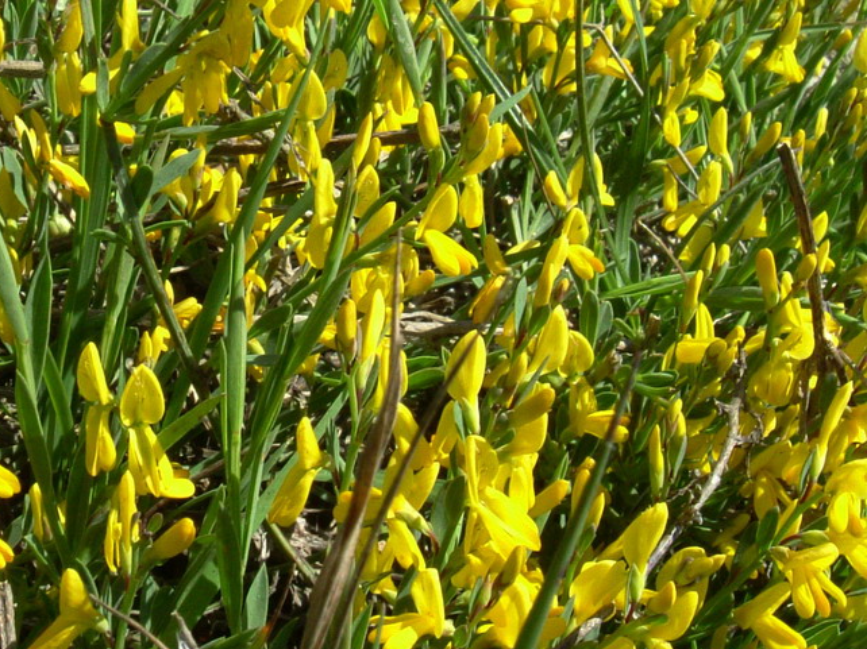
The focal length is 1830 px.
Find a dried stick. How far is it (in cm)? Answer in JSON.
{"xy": [809, 247], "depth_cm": 33.8}
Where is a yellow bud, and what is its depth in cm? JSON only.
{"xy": [467, 369], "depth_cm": 27.3}
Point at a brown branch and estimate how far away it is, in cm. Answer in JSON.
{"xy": [335, 142], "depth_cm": 36.4}
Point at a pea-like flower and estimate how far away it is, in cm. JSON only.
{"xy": [64, 624], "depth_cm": 26.8}
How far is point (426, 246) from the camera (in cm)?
30.5
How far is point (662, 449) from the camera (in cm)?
31.5
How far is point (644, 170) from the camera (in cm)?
41.7
